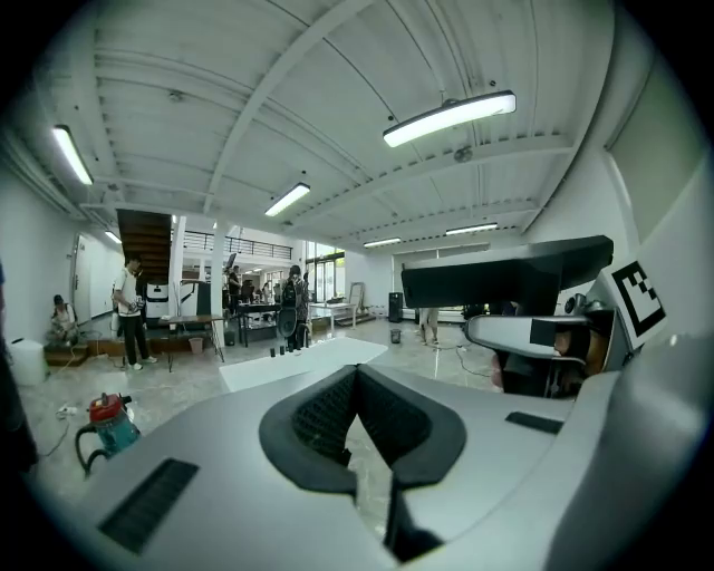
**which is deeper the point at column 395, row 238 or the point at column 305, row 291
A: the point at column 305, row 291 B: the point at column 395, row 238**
B

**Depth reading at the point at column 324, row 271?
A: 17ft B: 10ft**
A

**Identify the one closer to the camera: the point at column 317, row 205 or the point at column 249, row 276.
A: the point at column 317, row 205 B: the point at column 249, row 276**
A

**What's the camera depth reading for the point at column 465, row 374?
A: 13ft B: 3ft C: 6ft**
C

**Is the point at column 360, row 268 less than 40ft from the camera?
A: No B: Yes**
B

